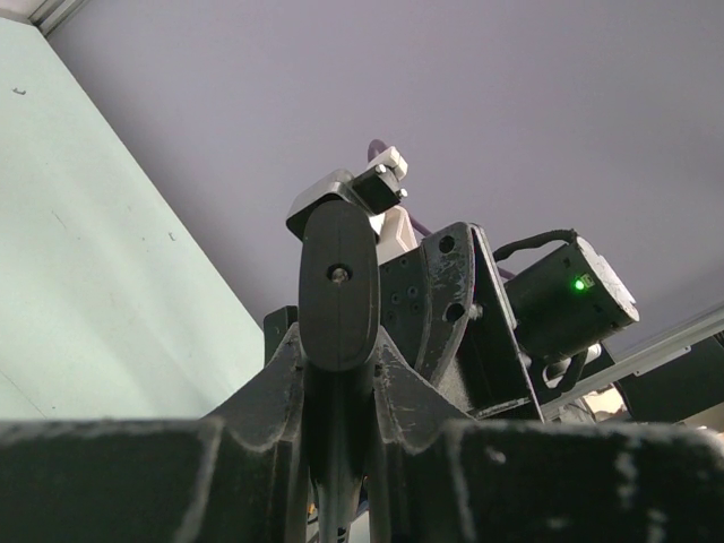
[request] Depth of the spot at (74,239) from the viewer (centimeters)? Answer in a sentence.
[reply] That's 57.1 cm.
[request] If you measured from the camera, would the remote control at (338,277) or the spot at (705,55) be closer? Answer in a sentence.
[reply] I'd say the remote control at (338,277).
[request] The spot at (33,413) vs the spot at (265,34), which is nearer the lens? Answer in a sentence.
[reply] The spot at (33,413) is closest.
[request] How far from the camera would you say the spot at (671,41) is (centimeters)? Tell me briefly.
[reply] Looks like 72.6 cm.
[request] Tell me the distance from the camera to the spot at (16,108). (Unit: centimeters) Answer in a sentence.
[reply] The depth is 60.5 cm.
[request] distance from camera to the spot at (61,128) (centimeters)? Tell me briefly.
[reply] 66.4 cm or so.
